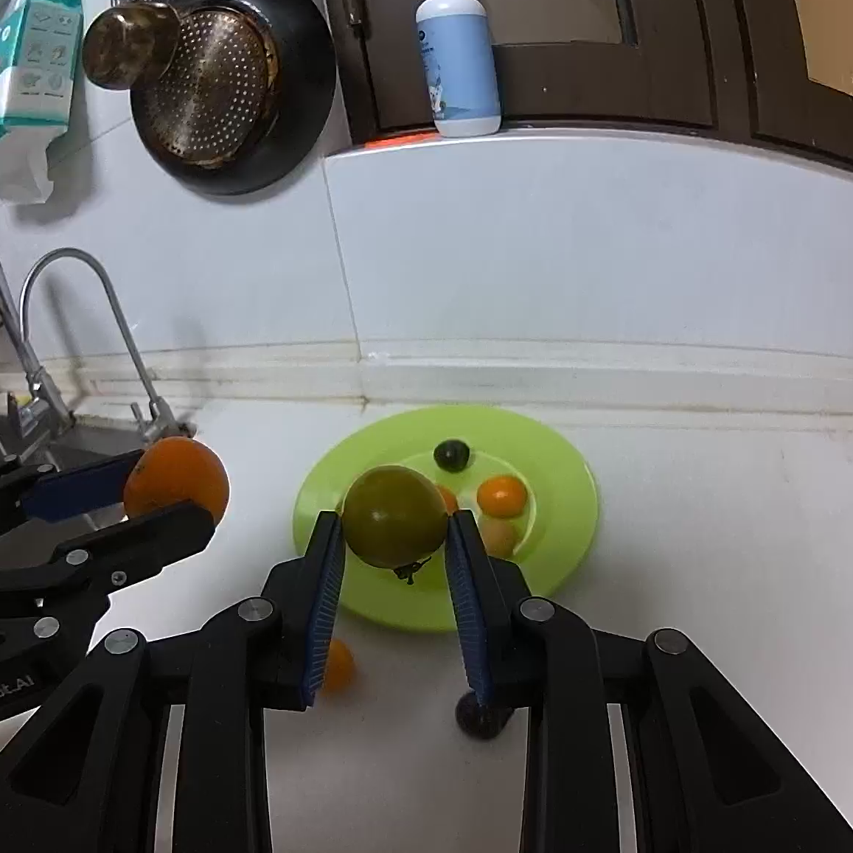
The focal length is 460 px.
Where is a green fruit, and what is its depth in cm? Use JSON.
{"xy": [394, 518], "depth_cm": 10.7}
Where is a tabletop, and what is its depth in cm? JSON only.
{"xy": [720, 559], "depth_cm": 23.6}
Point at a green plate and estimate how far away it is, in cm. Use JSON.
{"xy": [565, 478], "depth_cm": 31.1}
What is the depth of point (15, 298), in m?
0.577
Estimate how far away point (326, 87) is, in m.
0.307
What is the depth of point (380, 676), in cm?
22.4
